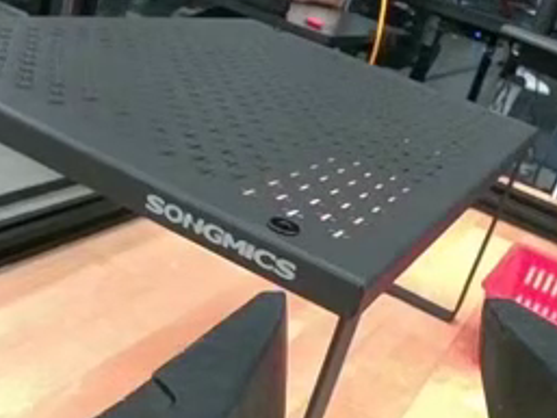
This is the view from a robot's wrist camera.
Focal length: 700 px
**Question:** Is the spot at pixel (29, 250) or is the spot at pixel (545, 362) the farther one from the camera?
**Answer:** The spot at pixel (29, 250).

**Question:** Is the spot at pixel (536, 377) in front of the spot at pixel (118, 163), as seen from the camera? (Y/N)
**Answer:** Y.

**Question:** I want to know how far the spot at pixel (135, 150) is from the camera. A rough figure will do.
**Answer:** 21 cm.

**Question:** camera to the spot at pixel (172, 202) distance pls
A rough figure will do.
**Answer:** 19 cm.

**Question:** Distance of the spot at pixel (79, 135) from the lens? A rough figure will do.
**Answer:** 21 cm.

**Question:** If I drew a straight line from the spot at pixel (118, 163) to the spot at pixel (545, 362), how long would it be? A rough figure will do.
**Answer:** 15 cm.

